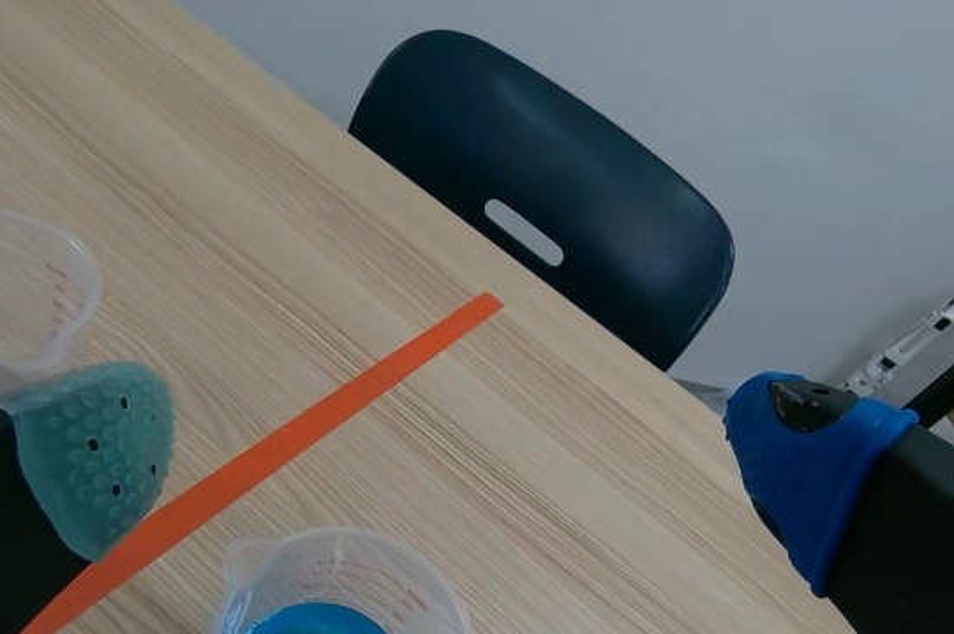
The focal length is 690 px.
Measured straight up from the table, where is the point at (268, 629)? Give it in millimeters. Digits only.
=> 41
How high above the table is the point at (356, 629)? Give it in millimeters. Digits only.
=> 35
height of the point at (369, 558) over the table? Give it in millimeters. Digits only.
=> 77
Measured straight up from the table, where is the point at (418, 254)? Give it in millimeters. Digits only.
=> 0
